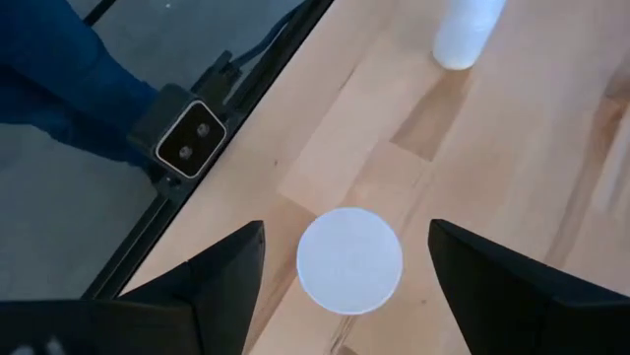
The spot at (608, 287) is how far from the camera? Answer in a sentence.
Its depth is about 0.177 m.
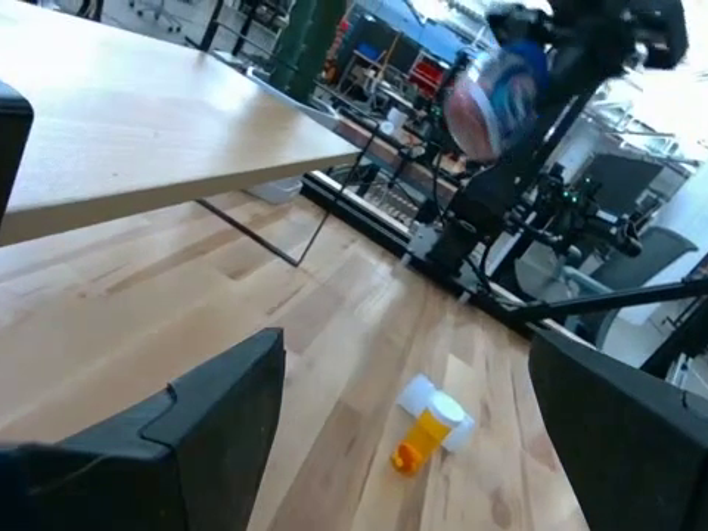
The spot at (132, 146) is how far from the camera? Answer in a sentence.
Its depth is about 0.203 m.
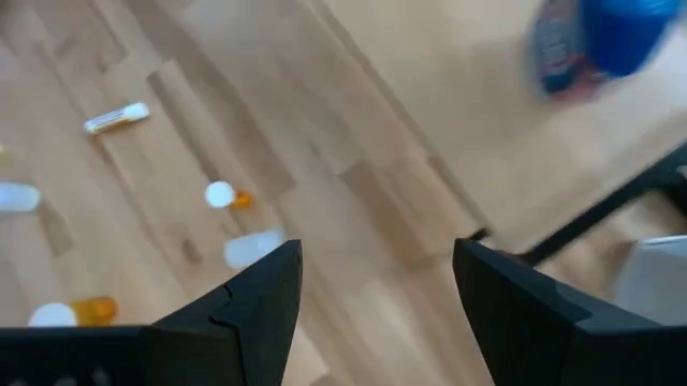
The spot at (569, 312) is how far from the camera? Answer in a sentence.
Its depth is about 0.061 m.
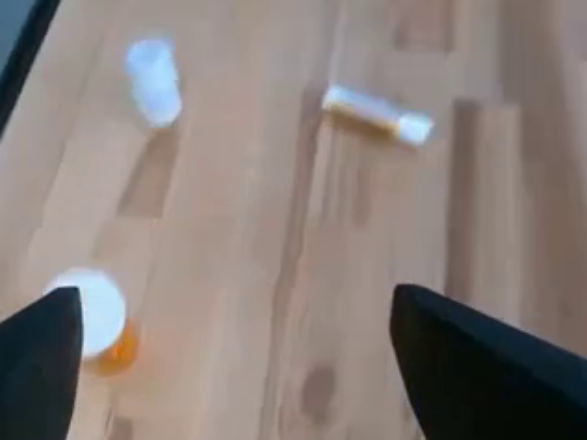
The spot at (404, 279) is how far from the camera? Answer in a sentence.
Its depth is about 0.386 m.
